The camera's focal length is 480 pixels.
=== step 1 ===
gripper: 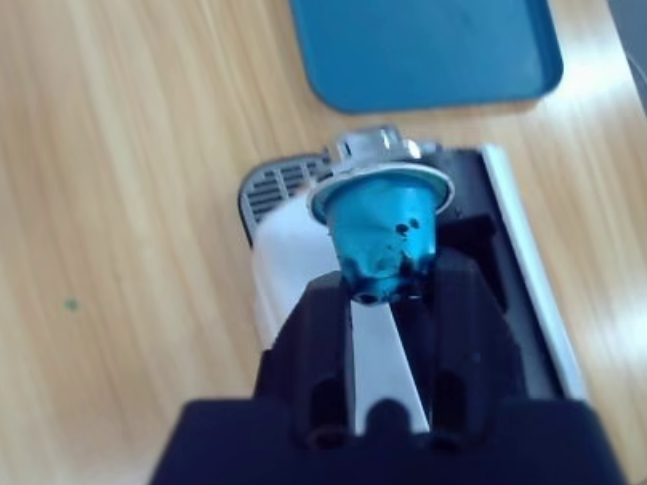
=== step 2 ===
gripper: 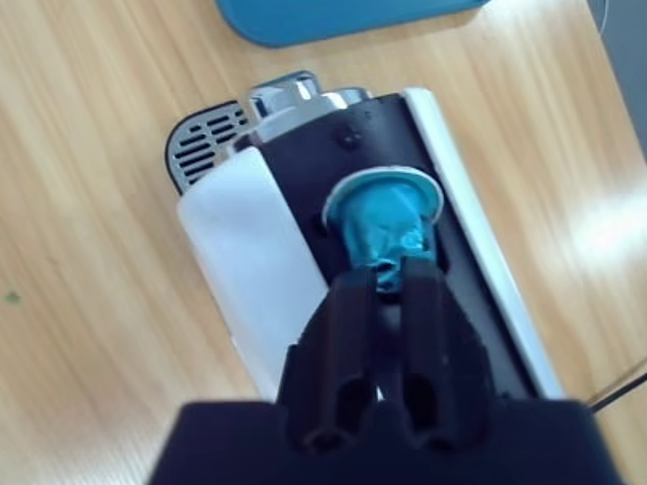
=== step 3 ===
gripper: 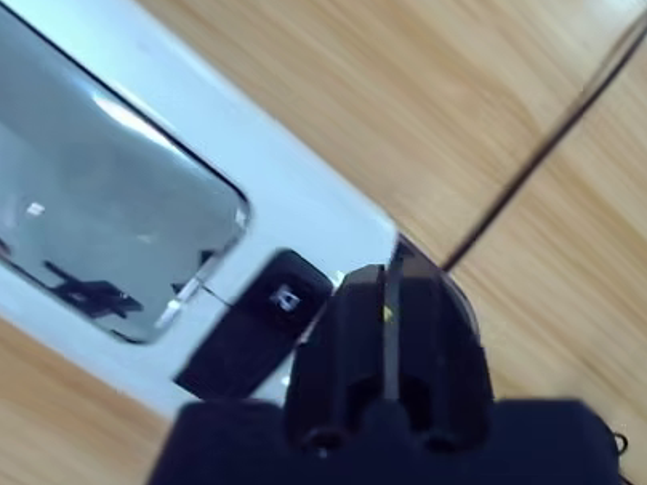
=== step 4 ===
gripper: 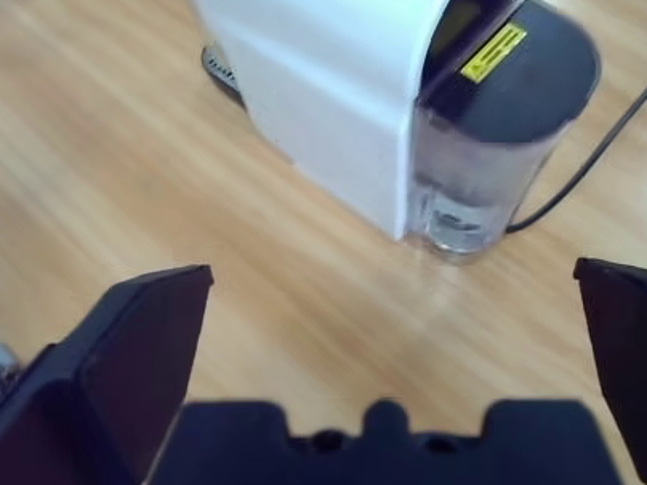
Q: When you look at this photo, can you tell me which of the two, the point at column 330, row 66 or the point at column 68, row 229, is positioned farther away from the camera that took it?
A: The point at column 68, row 229, by depth.
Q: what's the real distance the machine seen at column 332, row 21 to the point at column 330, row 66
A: Around 28 millimetres, point to point.
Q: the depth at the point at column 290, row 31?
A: Roughly 294 millimetres.
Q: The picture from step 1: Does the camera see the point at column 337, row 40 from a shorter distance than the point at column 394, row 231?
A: No
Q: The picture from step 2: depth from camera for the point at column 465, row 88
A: Estimated at 401 millimetres.
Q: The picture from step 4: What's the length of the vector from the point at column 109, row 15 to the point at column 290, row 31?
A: I'd say 348 millimetres.
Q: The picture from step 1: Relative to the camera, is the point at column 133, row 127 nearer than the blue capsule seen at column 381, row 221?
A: No
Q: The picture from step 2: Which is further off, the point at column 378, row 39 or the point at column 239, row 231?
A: Farther: the point at column 378, row 39
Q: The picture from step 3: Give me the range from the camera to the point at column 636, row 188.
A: About 369 millimetres.
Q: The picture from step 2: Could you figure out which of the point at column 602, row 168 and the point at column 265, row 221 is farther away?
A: Looks like the point at column 602, row 168.
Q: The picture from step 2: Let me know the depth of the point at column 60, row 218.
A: Estimated at 327 millimetres.
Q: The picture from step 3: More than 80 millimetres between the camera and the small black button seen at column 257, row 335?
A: Yes
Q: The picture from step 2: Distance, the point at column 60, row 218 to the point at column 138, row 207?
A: They're about 45 millimetres apart.
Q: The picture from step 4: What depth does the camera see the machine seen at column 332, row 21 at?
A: That's 263 millimetres.
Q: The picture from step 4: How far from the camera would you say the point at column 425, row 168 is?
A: It's 299 millimetres away.
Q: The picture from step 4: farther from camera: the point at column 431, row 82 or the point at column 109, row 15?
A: The point at column 109, row 15, it's more distant.
